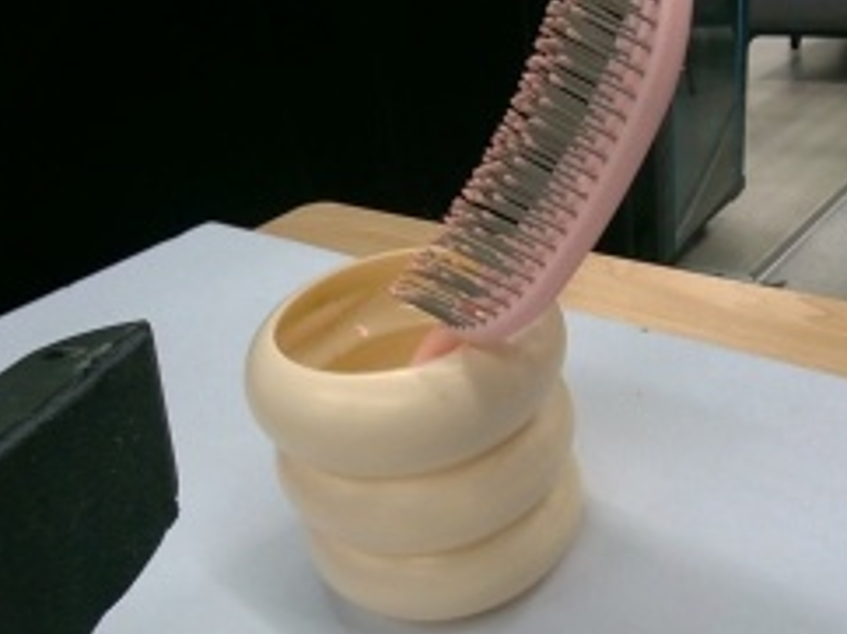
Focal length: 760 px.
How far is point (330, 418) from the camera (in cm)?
21.0
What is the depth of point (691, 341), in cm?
37.7
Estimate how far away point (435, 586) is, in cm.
24.2
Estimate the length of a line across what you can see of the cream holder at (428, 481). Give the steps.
True span: about 12.7 cm
Edge pixels: (394, 253), (431, 619)
Apparent span = sqrt((431 - 394)^2 + (619 - 253)^2) = 368 px
